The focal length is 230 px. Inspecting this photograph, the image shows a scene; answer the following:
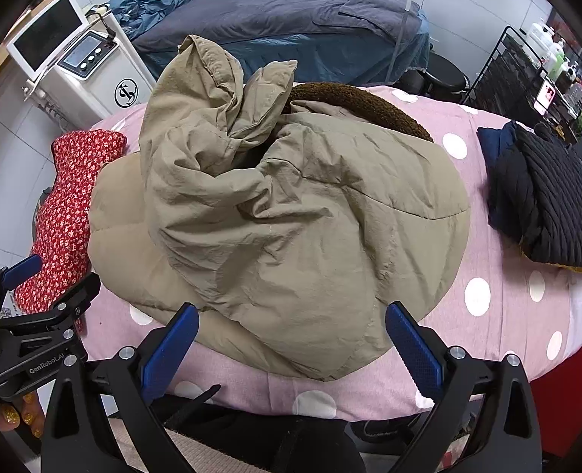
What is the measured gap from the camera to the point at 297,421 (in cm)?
27.6

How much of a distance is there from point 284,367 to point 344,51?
1.049m

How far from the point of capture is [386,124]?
0.975 feet

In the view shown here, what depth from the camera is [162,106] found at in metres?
0.190

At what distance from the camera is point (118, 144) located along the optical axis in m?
0.443

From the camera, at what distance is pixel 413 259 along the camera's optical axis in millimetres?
191

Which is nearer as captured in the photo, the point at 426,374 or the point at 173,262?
the point at 426,374

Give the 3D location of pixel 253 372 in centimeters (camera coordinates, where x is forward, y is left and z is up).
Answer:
(31.7, 5.9, -21.3)

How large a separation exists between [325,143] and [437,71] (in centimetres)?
123.7

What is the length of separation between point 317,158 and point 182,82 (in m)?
0.167

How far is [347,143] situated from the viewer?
0.179 metres

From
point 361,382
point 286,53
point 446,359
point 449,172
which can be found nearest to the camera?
point 446,359

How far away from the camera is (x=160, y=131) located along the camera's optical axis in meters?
0.185

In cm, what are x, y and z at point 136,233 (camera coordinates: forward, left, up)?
(28.2, 22.3, 0.6)

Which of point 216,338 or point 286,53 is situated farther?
point 286,53

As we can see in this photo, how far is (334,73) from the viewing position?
33.61 inches

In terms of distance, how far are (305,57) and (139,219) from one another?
3.174 feet

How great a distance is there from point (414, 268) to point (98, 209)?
48.0cm

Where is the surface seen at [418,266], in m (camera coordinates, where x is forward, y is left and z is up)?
(0.194, -0.120, -0.028)

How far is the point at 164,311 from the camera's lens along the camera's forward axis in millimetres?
287

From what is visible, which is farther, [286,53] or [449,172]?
[286,53]

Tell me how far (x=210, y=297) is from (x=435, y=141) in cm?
51.8

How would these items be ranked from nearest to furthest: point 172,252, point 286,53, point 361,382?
point 172,252, point 361,382, point 286,53
